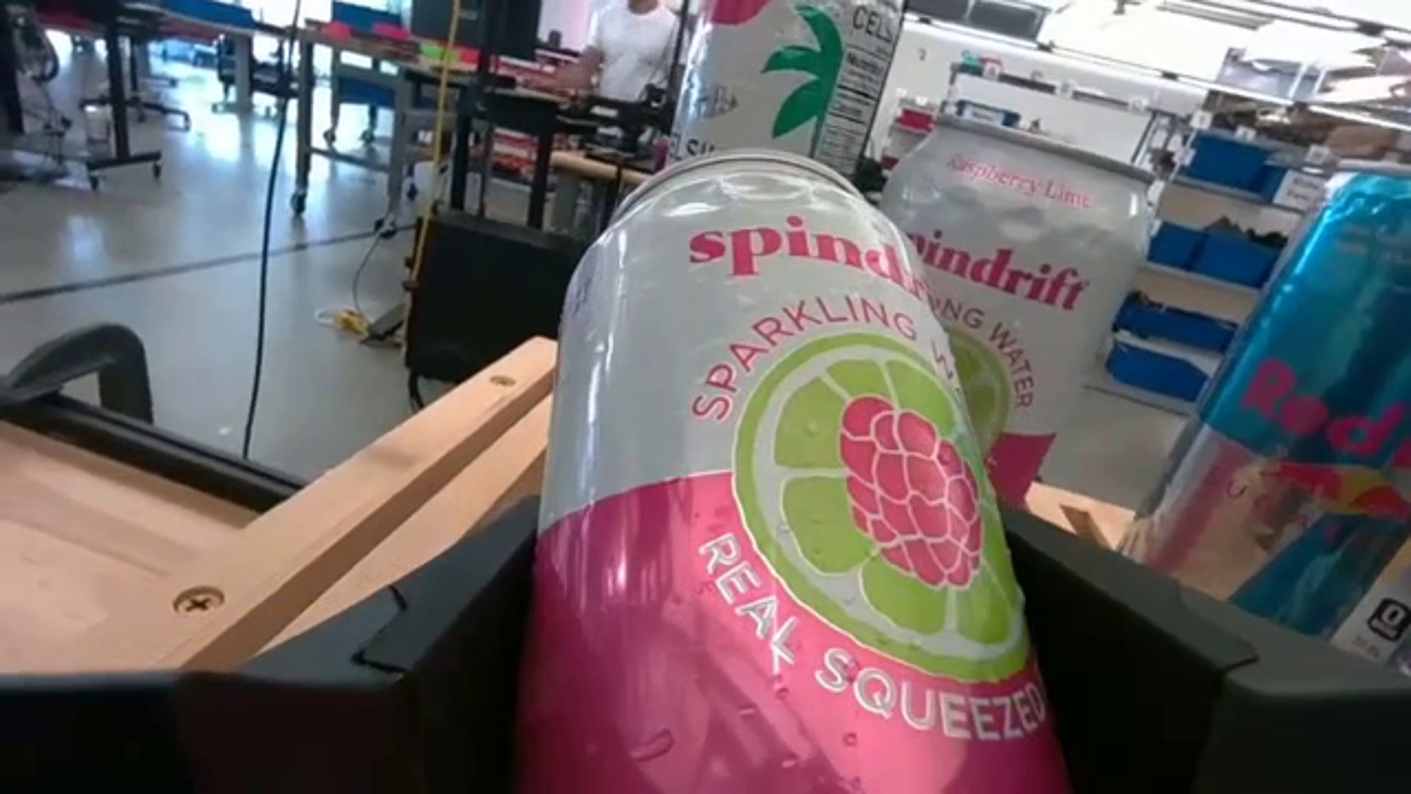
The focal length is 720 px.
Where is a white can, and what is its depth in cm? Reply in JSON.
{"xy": [790, 56], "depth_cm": 19.0}
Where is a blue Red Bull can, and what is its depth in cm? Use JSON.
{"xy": [1271, 521], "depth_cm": 19.2}
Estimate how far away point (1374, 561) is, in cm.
19.1
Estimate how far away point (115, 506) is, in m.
0.368
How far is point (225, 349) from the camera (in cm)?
213.0
